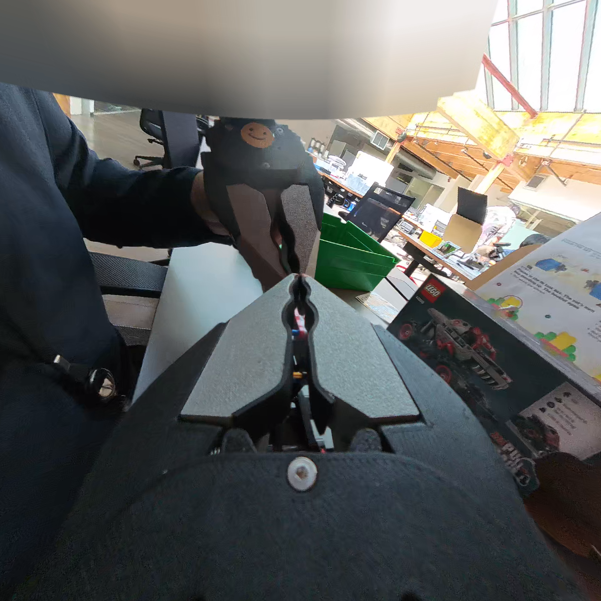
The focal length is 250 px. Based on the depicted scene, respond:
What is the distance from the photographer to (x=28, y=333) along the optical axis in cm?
17.2

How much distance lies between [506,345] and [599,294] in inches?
8.88

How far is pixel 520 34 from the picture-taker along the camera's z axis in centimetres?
475.8

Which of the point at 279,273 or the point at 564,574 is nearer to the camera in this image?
the point at 564,574

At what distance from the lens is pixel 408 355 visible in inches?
3.28

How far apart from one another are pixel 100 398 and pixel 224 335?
0.205m

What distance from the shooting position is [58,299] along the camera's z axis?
0.664ft

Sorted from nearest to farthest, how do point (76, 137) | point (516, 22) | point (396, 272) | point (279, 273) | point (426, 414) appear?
point (426, 414) < point (279, 273) < point (76, 137) < point (396, 272) < point (516, 22)

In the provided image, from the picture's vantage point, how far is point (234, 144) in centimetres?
18.7

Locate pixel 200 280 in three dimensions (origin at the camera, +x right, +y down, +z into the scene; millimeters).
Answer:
(-143, -28, 361)

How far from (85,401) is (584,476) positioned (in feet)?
1.517

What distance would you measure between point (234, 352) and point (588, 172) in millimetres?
7935

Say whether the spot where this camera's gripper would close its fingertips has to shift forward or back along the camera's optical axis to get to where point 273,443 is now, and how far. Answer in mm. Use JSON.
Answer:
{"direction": "forward", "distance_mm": 56}

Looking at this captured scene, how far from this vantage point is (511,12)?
465.2 cm

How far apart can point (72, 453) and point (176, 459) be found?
19.8 cm

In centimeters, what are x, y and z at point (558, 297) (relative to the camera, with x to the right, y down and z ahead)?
(41.4, -0.5, 40.4)

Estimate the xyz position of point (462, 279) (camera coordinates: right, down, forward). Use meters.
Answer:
(1.192, -0.157, 1.852)

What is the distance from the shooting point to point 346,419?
6.8 cm

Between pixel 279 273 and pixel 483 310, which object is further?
pixel 483 310

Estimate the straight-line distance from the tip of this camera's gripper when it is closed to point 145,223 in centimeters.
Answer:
25.0

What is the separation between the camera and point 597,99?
4.552m

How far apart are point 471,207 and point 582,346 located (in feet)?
6.355

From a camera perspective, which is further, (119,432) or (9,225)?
(9,225)

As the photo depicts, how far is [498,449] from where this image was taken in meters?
0.294

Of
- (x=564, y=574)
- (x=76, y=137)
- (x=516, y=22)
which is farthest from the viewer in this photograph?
(x=516, y=22)

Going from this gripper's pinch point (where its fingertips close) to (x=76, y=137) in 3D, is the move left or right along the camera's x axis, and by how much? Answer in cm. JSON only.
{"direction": "left", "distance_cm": 24.8}

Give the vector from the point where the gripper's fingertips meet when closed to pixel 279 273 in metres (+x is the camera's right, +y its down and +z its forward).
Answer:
(-0.014, -0.004, 0.014)
